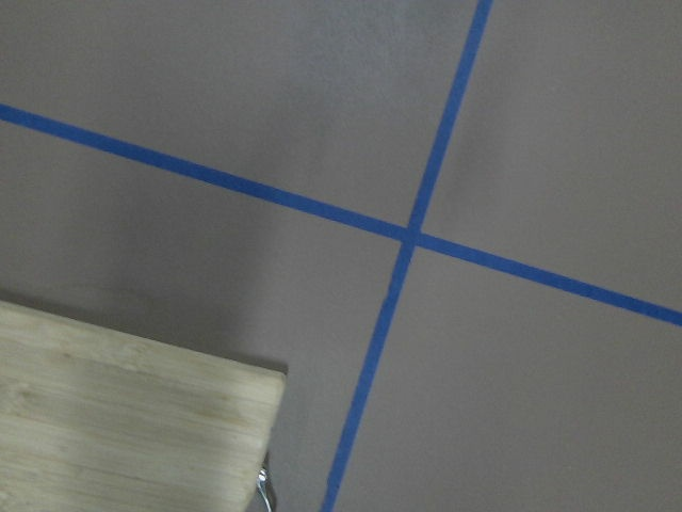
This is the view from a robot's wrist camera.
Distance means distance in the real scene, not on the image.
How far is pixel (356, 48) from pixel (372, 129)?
roughly 0.056 m
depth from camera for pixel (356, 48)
0.338 m or so.
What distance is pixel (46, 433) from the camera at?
It's 0.307 m away.
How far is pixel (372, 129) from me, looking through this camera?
Somewhere near 0.340 m.
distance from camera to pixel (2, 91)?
Around 0.320 m.
